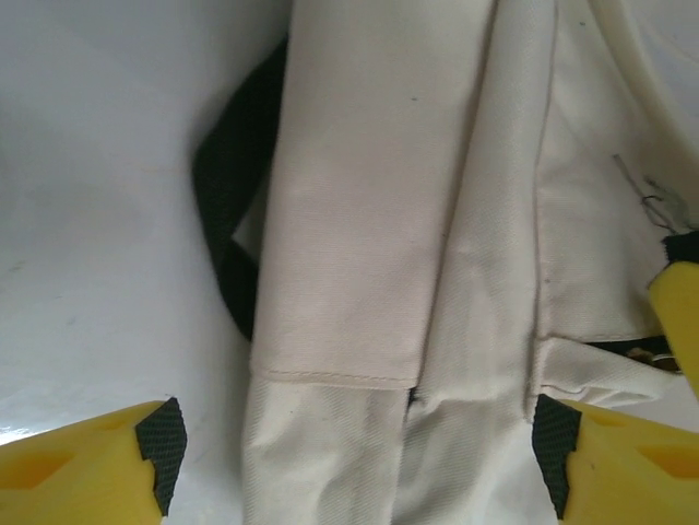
[INFO] distance from camera to the spot at pixel (342, 160): 0.140 meters.
[INFO] nearest to cam (the spot at pixel (588, 196)|the spot at pixel (55, 106)): The spot at pixel (55, 106).
[INFO] the spot at pixel (229, 237) observed depth: 0.153 meters.
[INFO] depth to the spot at pixel (10, 219): 0.116 meters.
[INFO] the spot at pixel (637, 464) observed depth: 0.063 meters.
[INFO] depth reading for the spot at pixel (36, 473): 0.072 meters.
